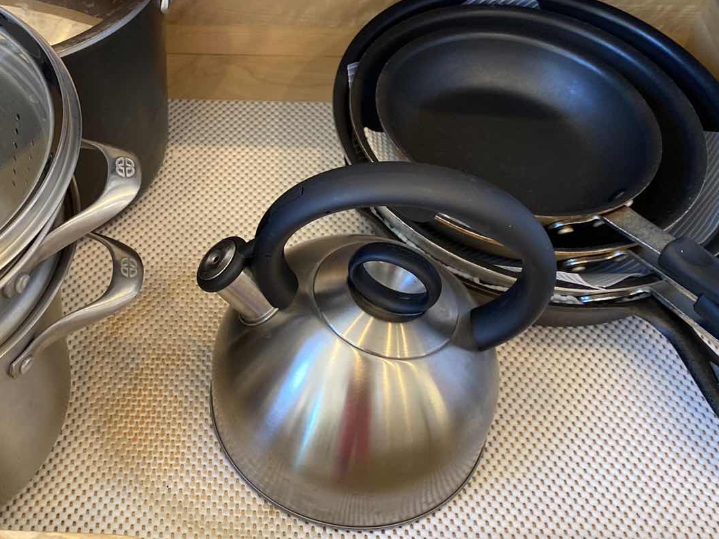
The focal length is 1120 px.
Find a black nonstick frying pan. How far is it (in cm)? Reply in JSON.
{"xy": [527, 87], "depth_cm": 82.3}
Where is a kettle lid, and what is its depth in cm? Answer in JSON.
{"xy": [388, 299], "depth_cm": 58.7}
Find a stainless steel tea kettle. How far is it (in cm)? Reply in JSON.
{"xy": [364, 347], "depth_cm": 59.8}
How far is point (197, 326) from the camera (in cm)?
79.0
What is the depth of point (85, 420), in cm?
74.0
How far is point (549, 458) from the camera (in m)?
0.725
